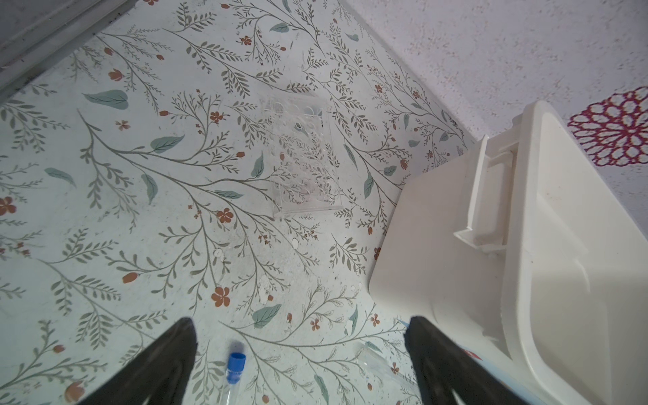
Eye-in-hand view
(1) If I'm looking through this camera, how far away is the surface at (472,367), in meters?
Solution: 0.064 m
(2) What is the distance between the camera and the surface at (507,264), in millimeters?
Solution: 151 mm
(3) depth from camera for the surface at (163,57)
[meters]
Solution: 0.247 m
